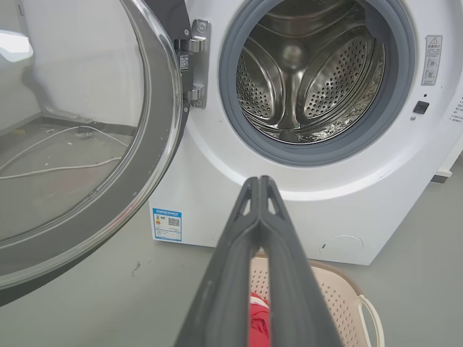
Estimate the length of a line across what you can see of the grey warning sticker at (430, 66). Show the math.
Actual size ≈ 8.0 cm
Opposite edges: (429, 85), (434, 36)
Size in the image = √((434 - 429)² + (85 - 36)²) = 49 px
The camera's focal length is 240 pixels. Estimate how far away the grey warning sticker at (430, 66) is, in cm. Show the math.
Distance = focal length · actual size / size in the image = 240 · 8.0 / 49 = 39.2 cm
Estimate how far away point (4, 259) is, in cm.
21.7
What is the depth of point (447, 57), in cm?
39.4
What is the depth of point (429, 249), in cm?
82.0
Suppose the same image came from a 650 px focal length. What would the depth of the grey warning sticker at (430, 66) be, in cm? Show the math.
Distance = focal length · actual size / size in the image = 650 · 8.0 / 49 = 106.1 cm
